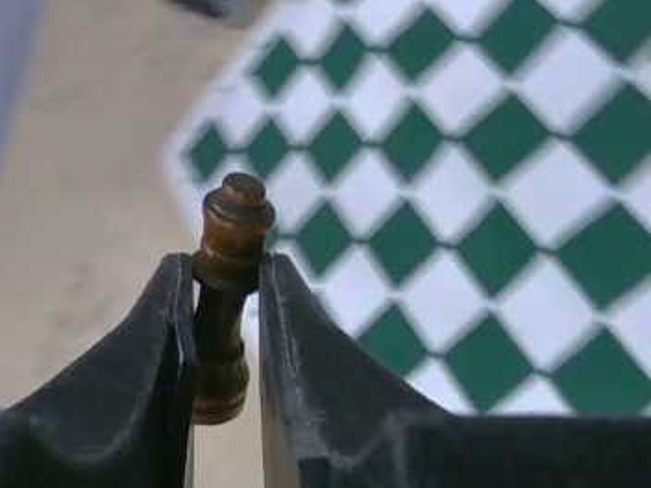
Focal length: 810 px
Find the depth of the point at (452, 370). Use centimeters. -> Looks like 38.4cm.
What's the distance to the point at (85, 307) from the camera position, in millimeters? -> 587mm from the camera.
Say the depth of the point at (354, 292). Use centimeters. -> Somewhere near 42.7cm.
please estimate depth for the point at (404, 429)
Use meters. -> 0.035m from the camera.
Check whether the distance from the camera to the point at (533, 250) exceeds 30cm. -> Yes.
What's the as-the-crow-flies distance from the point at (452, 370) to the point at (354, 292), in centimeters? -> Roughly 6.9cm in a straight line.
